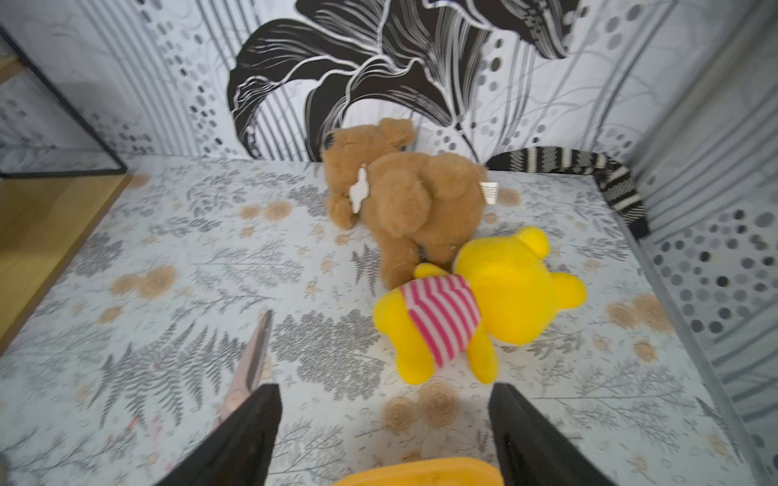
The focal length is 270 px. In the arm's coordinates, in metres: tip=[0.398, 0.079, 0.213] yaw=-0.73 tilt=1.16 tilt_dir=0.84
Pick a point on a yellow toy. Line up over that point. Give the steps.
Yellow toy: pixel (439, 316)
Spot straight below the gripper: (387, 452)
Error right in the picture: about 0.044 m
Error up in the picture: about 0.083 m
Picture right, in the arm's axes = (cos(yaw), sin(yaw)) = (cos(-0.73), sin(-0.73)) = (0.745, -0.667)
Picture up, in the arm's axes = (-sin(yaw), cos(yaw)) = (0.667, 0.745)
Move = error right * picture right + error up * picture up = 0.044 * (0.745, -0.667) + 0.083 * (0.667, 0.745) = (0.088, 0.032) m
New position = tip + move = (0.398, 0.079) + (0.088, 0.032) = (0.486, 0.111) m
Distance to move = sqrt(0.088^2 + 0.032^2) = 0.094 m
Already lined up (within 0.02 m)? 0.094 >= 0.02, so no
